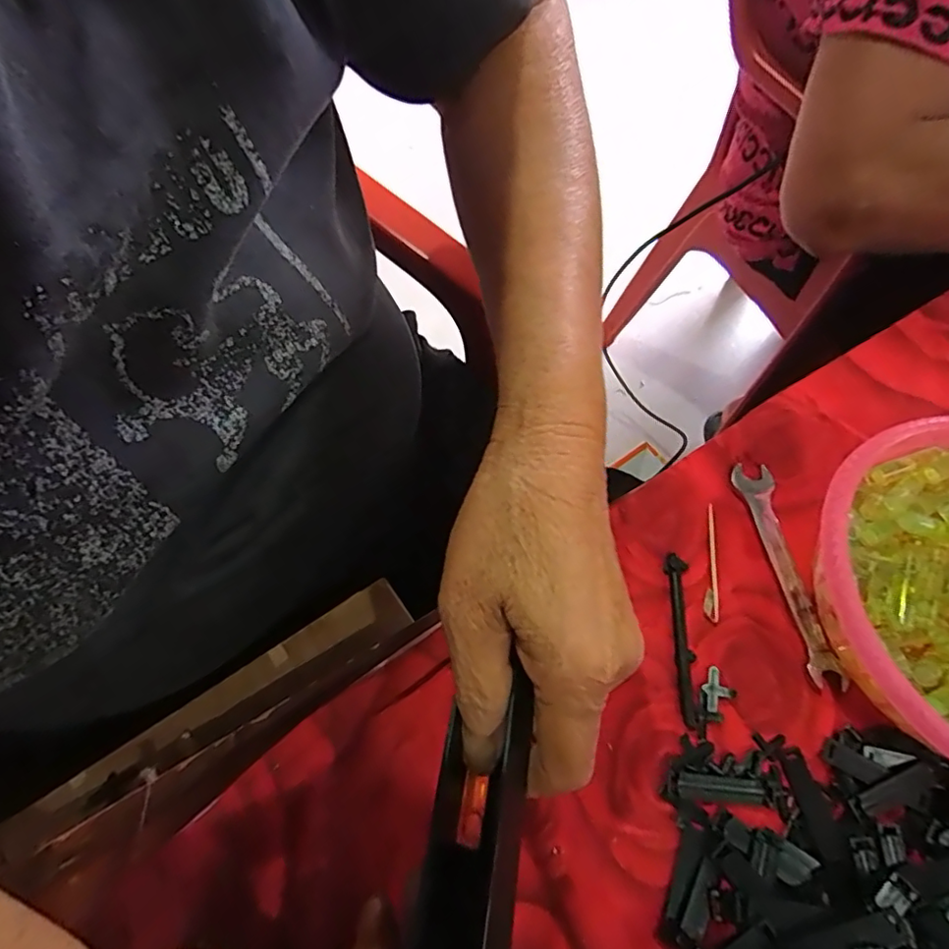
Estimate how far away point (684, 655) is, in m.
0.27
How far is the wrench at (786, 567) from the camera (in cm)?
29.1
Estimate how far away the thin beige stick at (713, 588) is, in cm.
29.0
